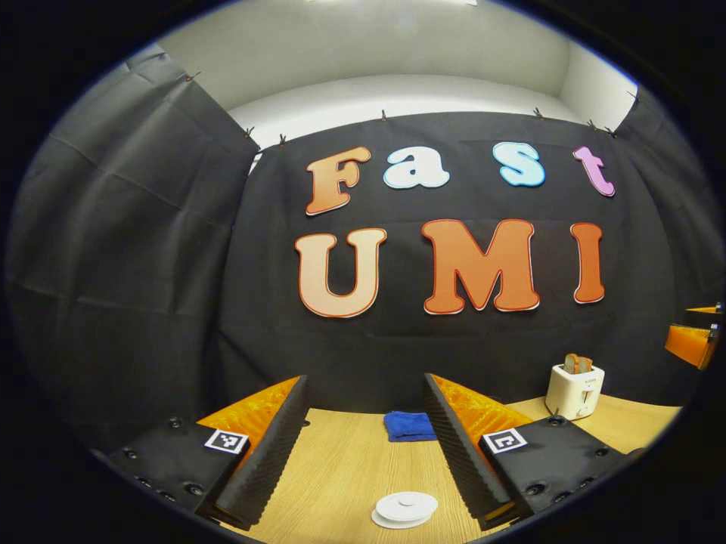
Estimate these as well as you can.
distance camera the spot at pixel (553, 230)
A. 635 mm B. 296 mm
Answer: A
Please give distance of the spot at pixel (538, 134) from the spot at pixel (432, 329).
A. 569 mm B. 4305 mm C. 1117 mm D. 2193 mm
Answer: C
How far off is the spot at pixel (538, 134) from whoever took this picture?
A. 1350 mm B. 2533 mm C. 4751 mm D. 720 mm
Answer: D
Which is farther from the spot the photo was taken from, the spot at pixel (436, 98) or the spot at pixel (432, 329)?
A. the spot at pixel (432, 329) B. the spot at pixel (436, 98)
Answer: B
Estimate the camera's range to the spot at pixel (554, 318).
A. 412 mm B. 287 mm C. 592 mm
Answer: C
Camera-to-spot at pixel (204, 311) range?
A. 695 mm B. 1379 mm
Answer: A
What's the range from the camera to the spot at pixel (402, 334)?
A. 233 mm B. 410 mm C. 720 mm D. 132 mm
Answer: C
